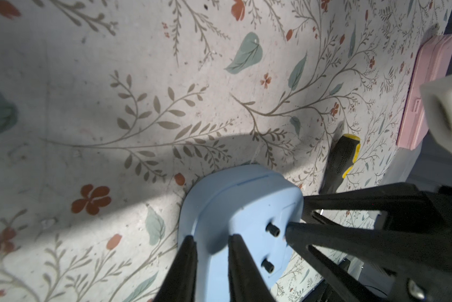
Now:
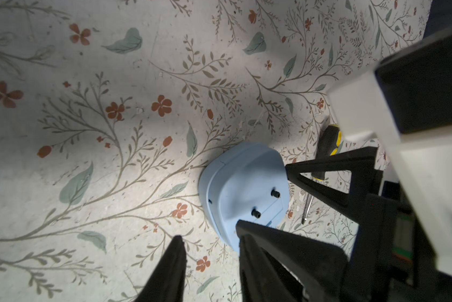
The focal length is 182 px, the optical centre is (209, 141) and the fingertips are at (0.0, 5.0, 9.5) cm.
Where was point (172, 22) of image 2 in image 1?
[79, 55]
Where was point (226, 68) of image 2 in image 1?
[200, 106]
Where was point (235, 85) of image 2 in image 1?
[217, 126]
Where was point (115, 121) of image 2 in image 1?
[3, 257]
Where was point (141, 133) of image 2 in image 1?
[62, 252]
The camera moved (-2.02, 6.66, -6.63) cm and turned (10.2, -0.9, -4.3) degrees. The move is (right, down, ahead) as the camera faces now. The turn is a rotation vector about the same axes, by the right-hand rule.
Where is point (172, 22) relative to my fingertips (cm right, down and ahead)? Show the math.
In image 1: (79, 55)
Lens distortion: small
With the camera's turn undone = (79, 55) rotated by (-10.2, 0.9, 4.3) degrees = (97, 84)
Shift in x = 97 - 172 = -75 px
Pixels from centre = 97 - 209 = -112 px
Depth = (focal length * move right - pixels from centre * move ahead) / shift = (182 * (-2.02) - (-112) * (-6.63)) / (-75) = (-367.64 - 742.56) / (-75) = -1110.2 / (-75) = 14.8 cm
Right of the camera: about -3.0 cm
Down from the camera: about -9.1 cm
From the fingertips = (right, down, depth) - fingertips = (-3.0, -9.1, 14.8) - (0.0, 5.0, 9.5) = (-3.0, -14.1, 5.3) cm
Would closing now pinch that exact spot? no
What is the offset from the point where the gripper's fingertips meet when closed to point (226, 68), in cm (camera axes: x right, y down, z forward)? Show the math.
In image 1: (200, 106)
Lens distortion: small
With the camera's turn undone = (200, 106) rotated by (-10.2, 0.9, 4.3) degrees = (204, 138)
Shift in y = 138 - 68 = 70 px
Pixels from centre = 138 - 141 = -3 px
Depth = (focal length * move down - pixels from centre * move ahead) / shift = (182 * 6.66 - (-3) * (-6.63)) / 70 = (1212.12 - 19.89) / 70 = 1192.23 / 70 = 17.0 cm
Right of the camera: about 1.6 cm
Down from the camera: about -6.4 cm
From the fingertips = (right, down, depth) - fingertips = (1.6, -6.4, 17.0) - (0.0, 5.0, 9.5) = (1.6, -11.4, 7.5) cm
Would closing now pinch that exact spot? no
